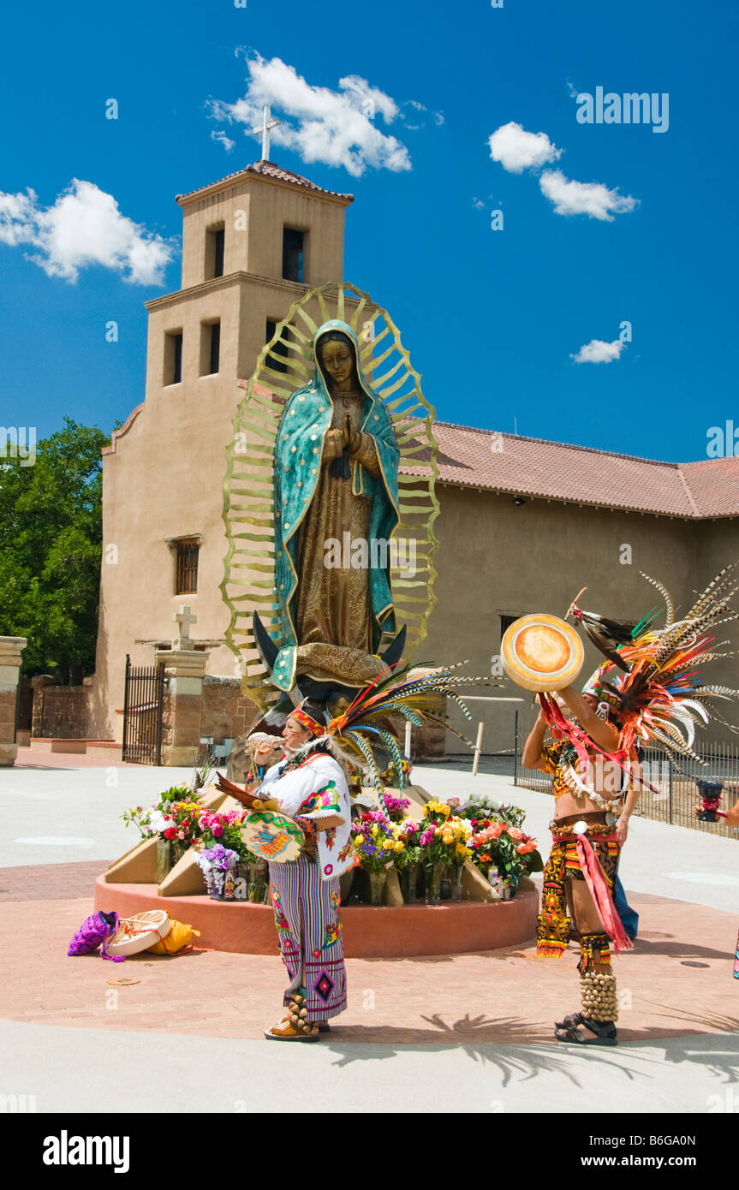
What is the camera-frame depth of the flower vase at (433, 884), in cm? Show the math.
Edges: (434, 863), (434, 905)
Actual size across the line of sight ≈ 29.2 cm
Size in the image = 905 - 863 = 42 px
Focal length ≈ 1180 px
Depth = focal length × actual size / size in the image = 1180 × 29.2 / 42 = 820.4 cm
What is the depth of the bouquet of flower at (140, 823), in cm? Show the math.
Edges: (121, 815), (152, 815)
Actual size across the line of sight ≈ 24.0 cm
Size in the image = 152 - 121 = 31 px
Depth = focal length × actual size / size in the image = 1180 × 24.0 / 31 = 913.5 cm
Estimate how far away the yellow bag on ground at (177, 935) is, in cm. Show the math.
Edges: (148, 950), (199, 932)
Actual size across the line of sight ≈ 36.0 cm
Size in the image = √((199 - 148)² + (950 - 932)²) = 54 px
Depth = focal length × actual size / size in the image = 1180 × 36.0 / 54 = 786.7 cm
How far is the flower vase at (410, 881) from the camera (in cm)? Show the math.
Edges: (409, 864), (409, 904)
Actual size across the line of sight ≈ 28.0 cm
Size in the image = 904 - 864 = 40 px
Depth = focal length × actual size / size in the image = 1180 × 28.0 / 40 = 826.0 cm
